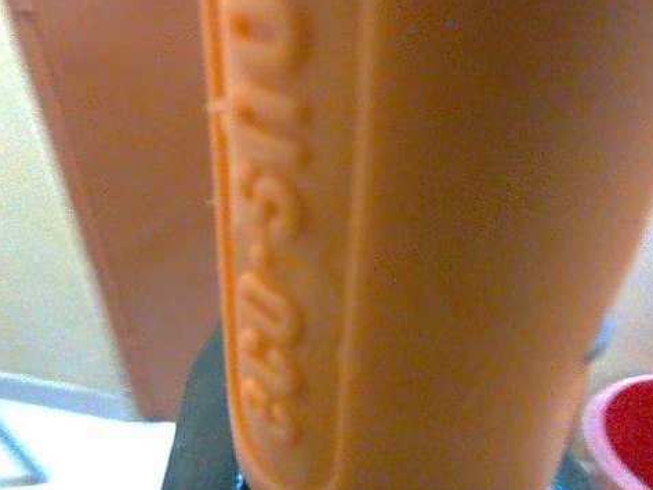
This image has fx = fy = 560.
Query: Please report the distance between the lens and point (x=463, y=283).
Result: 0.053 m
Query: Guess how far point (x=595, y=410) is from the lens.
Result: 0.762 m
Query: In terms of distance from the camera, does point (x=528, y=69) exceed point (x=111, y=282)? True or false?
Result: false
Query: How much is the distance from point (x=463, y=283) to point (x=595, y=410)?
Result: 0.816 m
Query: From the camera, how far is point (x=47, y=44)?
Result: 0.802 m
